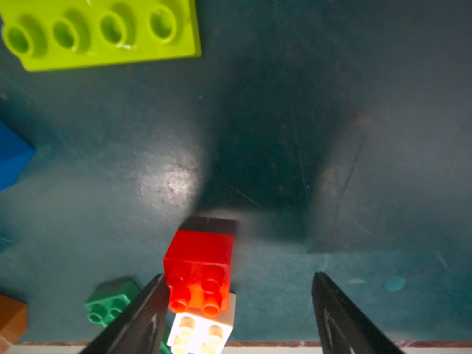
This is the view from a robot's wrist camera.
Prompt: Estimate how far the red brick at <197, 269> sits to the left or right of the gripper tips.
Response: 1.7 cm left

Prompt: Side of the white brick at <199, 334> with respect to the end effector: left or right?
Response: Left

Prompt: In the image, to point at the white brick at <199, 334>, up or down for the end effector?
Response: Down

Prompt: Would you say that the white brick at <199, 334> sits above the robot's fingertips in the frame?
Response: No

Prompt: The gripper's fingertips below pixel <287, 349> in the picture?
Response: No

